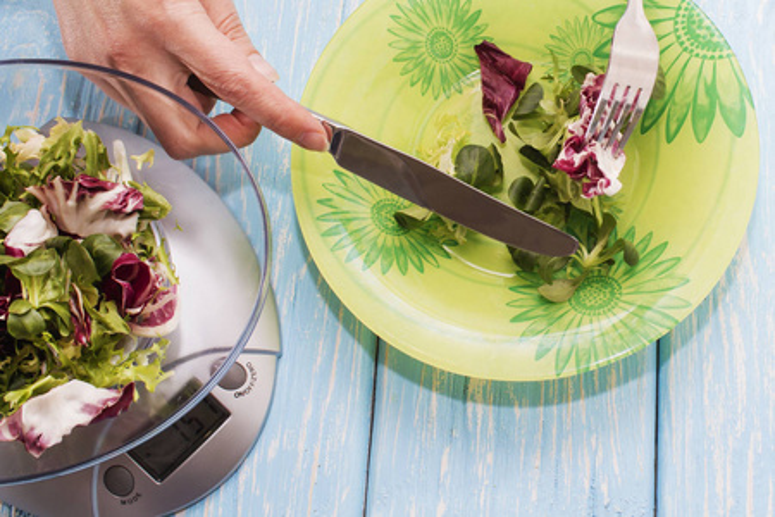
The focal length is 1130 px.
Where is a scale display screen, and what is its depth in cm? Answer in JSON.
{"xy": [179, 440], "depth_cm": 55.3}
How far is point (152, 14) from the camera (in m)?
0.509
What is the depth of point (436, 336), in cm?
53.9
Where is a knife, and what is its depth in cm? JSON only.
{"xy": [436, 190], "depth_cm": 53.1}
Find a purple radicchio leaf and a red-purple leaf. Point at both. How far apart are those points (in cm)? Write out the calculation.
Purple radicchio leaf: at (589, 152), depth ≈ 53.6 cm
Red-purple leaf: at (500, 83), depth ≈ 57.6 cm
Gap in the image plane ≈ 5.5 cm
Depth gap = 57.6 - 53.6 = 4.0 cm
Total distance = √(gap in the image plane² + depth gap²) = √(5.5² + 4.0²) = 6.8 cm
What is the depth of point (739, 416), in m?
0.566
